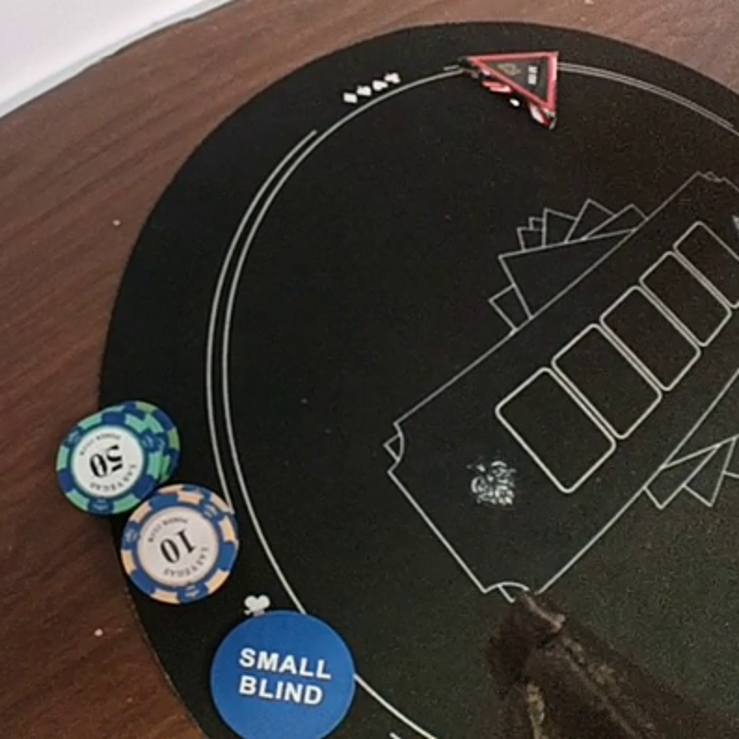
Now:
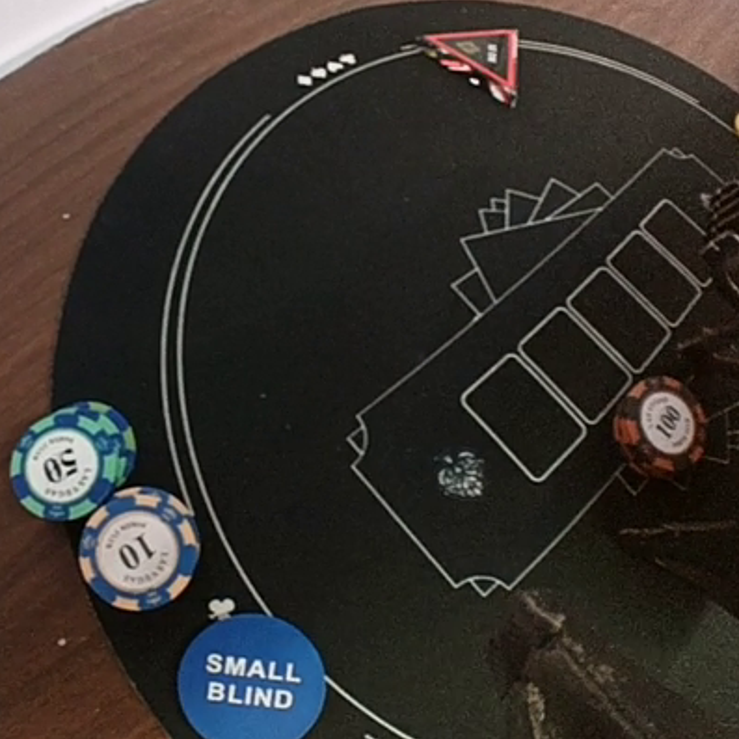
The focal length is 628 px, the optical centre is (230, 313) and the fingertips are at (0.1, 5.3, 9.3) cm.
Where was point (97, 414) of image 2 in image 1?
[143, 413]
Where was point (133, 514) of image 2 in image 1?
[175, 510]
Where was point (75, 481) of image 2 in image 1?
[120, 476]
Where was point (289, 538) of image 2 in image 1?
[325, 539]
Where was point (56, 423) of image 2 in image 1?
[103, 420]
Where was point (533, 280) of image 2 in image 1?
[568, 297]
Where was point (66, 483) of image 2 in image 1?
[111, 478]
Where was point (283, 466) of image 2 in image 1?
[322, 468]
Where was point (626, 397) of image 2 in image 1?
[655, 413]
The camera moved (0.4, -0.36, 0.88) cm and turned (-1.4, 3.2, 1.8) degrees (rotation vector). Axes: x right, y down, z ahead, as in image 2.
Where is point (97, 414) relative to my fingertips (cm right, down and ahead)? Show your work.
Match in image 1: (143, 413)
Lens distortion: too large to triangulate
Estimated depth ≈ 23.0 cm
Right of the camera ≈ -5.0 cm
Down from the camera ≈ 3.8 cm
From the fingertips = (right, down, depth) - fingertips = (-5.0, 3.8, 23.0) - (0.1, 5.3, 9.3) = (-5.1, -1.5, 13.7) cm
If I closed now, would that point be between the fingertips? no
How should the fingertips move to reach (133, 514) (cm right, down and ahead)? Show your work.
Match in image 1: (175, 510)
Lens distortion: too large to triangulate
Estimated depth ≈ 20.3 cm
Right of the camera ≈ -3.3 cm
Down from the camera ≈ 6.8 cm
From the fingertips = (right, down, depth) - fingertips = (-3.3, 6.8, 20.3) - (0.1, 5.3, 9.3) = (-3.4, 1.5, 11.0) cm
If I closed now, would that point be between the fingertips? no
